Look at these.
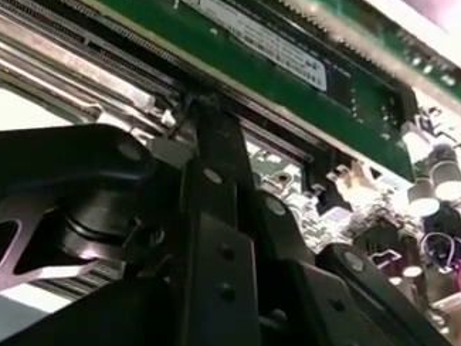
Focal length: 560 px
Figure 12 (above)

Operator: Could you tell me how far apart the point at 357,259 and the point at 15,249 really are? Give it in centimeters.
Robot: 7 cm
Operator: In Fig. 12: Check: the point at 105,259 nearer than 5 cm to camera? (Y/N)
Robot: N
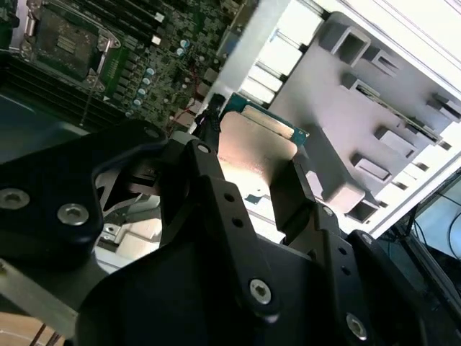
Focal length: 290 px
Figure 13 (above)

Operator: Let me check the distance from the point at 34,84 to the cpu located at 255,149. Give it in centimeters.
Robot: 31 cm
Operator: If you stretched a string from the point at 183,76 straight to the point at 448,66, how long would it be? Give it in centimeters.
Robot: 31 cm
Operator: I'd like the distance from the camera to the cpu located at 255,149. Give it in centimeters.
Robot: 15 cm
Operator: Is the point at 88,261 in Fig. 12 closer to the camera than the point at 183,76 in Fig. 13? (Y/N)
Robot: Y
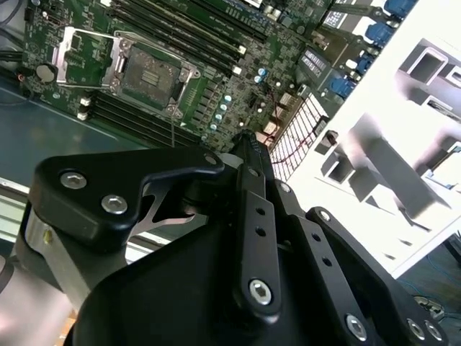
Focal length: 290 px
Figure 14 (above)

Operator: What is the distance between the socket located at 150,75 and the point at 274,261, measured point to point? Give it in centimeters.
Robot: 31 cm
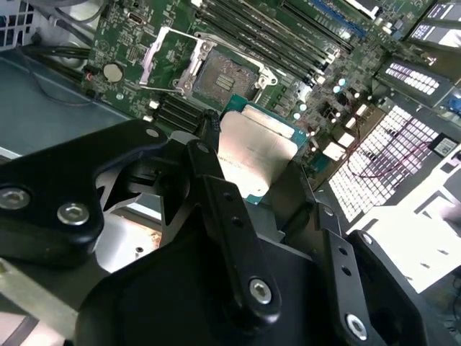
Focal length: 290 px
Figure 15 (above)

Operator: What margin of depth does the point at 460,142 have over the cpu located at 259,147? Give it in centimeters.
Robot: 5 cm
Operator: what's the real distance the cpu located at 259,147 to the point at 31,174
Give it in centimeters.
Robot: 11 cm
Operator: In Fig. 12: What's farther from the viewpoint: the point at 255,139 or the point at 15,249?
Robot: The point at 255,139
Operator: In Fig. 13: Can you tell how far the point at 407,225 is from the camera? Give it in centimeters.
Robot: 122 cm
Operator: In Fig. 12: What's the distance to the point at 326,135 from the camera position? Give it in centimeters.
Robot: 12 cm
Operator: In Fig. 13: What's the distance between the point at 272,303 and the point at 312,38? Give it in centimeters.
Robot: 33 cm
